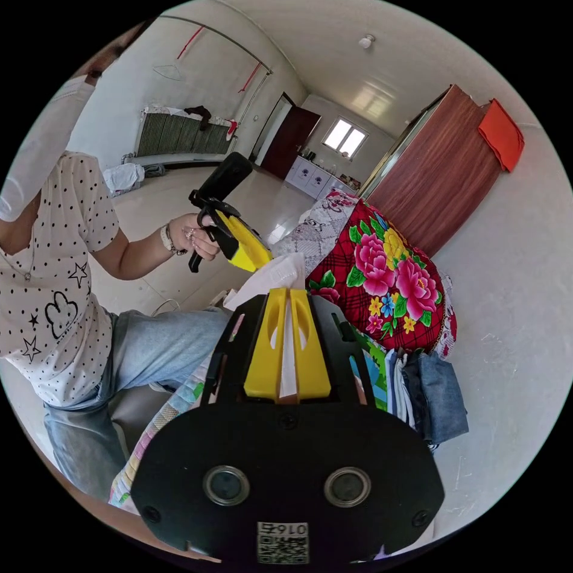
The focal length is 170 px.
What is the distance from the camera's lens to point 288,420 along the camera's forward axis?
4.5 centimetres

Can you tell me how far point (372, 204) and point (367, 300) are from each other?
3.519ft

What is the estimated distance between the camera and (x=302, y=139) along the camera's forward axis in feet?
14.503

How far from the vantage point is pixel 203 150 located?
2977 mm

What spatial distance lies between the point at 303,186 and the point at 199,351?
226.40 inches

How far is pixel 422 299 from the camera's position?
30.99 inches

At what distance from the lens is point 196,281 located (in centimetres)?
141.5

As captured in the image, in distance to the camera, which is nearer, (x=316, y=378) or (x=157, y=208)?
(x=316, y=378)

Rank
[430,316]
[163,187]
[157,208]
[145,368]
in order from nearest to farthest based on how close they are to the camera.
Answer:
[145,368] → [430,316] → [157,208] → [163,187]

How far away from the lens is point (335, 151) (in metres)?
4.492

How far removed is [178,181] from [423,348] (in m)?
4.120

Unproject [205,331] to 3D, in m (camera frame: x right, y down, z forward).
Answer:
(-0.286, 0.157, 0.550)

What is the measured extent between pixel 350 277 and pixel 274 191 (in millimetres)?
4169

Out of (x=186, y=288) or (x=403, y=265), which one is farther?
(x=186, y=288)

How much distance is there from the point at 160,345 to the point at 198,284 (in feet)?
3.351

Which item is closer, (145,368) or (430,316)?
(145,368)

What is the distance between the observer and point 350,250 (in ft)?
2.520

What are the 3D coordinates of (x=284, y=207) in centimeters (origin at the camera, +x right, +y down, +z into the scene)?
(-3.5, -175.3, 356.4)

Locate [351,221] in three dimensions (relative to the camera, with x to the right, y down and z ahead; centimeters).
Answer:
(35.3, -36.0, 85.4)

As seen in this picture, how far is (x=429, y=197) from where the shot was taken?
3.593 ft

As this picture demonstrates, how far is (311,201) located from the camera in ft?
15.629

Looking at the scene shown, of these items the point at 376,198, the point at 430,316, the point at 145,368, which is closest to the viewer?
the point at 145,368

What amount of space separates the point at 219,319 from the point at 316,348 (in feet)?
1.969
